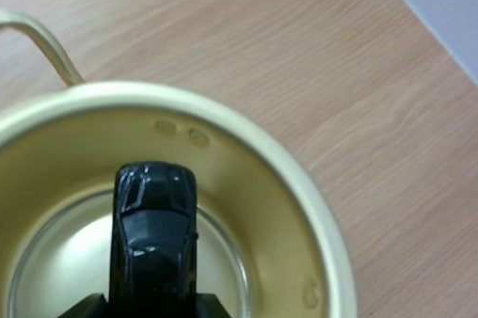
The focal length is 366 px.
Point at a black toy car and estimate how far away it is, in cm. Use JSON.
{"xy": [153, 248], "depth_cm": 10.8}
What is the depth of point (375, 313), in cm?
20.9
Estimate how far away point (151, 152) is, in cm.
16.6
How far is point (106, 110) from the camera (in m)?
0.136
